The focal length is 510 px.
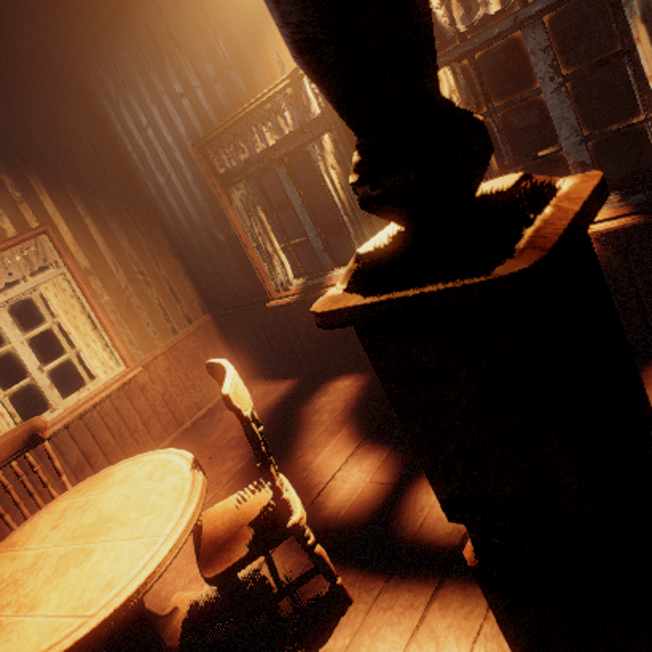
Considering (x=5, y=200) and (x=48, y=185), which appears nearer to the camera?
(x=5, y=200)

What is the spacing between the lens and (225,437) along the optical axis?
4651mm

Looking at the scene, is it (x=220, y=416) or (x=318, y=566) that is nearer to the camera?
(x=318, y=566)

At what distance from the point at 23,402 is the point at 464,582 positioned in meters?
17.9

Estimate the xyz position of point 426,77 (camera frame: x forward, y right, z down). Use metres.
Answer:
(0.71, 0.13, -0.35)

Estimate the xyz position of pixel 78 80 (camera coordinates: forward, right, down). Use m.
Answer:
(4.82, -2.54, -2.51)

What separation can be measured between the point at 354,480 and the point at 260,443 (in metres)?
1.26

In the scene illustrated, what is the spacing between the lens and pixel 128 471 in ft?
9.18

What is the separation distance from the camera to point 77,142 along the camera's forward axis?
4744mm

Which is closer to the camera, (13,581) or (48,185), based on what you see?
(13,581)

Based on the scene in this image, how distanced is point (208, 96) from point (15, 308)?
22.2 m

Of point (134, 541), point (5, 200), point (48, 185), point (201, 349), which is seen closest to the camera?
point (134, 541)

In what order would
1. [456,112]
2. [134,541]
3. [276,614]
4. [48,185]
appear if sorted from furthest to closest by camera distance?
[48,185] → [276,614] → [134,541] → [456,112]

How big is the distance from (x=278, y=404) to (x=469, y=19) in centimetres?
337

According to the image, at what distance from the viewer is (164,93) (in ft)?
14.2

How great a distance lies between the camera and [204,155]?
14.4 feet

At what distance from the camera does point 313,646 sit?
232 cm

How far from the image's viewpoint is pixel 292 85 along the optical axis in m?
3.54

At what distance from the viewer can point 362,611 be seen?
2.39 metres

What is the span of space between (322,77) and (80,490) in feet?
9.43

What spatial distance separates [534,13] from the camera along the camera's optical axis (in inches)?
104

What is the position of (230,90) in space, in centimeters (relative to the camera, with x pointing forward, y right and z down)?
(393, -79, -190)

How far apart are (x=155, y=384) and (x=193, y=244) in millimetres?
1513
